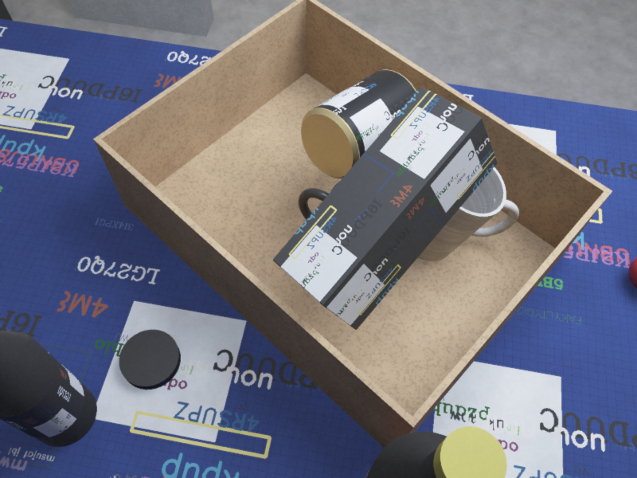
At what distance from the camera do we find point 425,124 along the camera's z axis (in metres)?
0.493

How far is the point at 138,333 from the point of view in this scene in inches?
23.81

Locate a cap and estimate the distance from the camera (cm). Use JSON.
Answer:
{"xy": [150, 359], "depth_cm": 59.2}

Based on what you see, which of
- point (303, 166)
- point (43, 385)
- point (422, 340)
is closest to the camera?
point (43, 385)

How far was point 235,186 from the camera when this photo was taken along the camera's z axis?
707mm

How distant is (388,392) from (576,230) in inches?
9.11

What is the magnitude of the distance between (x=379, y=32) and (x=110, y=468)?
1854 mm

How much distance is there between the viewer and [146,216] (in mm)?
644

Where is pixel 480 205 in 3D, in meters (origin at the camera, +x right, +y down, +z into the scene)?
(0.169, -0.035, 0.631)

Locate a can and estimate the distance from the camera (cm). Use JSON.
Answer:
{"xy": [353, 121], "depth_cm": 55.6}

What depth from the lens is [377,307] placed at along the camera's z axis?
2.077ft

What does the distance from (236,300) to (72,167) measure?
11.16 inches

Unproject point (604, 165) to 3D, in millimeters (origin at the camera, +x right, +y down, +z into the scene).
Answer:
(348, -90, 736)

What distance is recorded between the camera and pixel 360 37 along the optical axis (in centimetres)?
67.6

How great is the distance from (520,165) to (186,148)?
14.65 inches

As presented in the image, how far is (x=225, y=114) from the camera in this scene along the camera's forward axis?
721mm

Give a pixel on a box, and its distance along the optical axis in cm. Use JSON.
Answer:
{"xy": [389, 206], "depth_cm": 47.6}

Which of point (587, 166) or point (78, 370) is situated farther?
point (587, 166)

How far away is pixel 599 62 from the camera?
205.1 centimetres

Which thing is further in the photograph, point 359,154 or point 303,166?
point 303,166
